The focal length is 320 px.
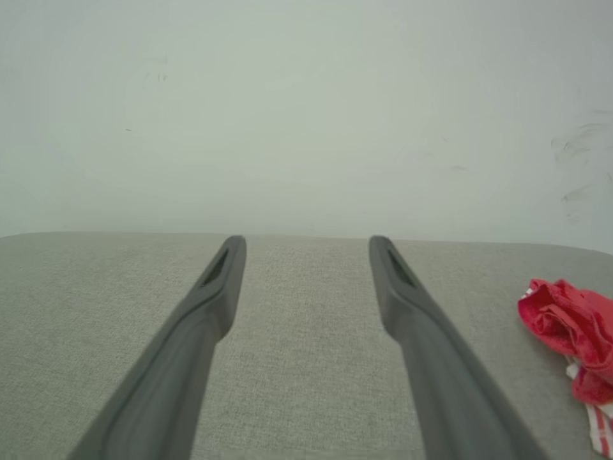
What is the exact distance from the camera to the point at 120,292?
0.360 meters

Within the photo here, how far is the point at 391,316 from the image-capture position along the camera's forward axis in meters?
0.084

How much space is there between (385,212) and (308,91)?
0.877 feet

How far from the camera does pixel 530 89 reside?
1.572ft

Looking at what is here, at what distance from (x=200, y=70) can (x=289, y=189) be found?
275mm

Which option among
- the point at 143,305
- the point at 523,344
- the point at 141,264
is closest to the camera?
the point at 523,344

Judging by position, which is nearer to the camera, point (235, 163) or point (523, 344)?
point (523, 344)

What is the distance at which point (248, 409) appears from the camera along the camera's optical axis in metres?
0.222

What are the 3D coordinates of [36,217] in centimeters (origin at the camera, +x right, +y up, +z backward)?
(-72.0, 3.3, -80.0)

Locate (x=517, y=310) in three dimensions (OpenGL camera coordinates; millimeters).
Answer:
(206, -79, -302)

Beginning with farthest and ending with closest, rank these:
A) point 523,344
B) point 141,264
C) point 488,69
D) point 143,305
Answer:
1. point 488,69
2. point 141,264
3. point 143,305
4. point 523,344

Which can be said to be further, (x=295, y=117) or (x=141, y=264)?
(x=295, y=117)

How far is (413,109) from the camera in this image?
0.526 meters

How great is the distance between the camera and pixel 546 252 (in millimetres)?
412

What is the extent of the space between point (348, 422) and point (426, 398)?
173 millimetres

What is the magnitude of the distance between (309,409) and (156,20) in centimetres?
66.5

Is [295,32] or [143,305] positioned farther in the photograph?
[295,32]

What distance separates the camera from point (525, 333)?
0.901 ft

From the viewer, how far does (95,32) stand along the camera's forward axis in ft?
1.885

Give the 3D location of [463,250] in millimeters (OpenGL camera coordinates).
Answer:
(211, -27, -418)

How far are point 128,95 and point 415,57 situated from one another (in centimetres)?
54.7

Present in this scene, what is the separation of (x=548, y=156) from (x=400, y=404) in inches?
20.16

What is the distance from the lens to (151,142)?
644 mm
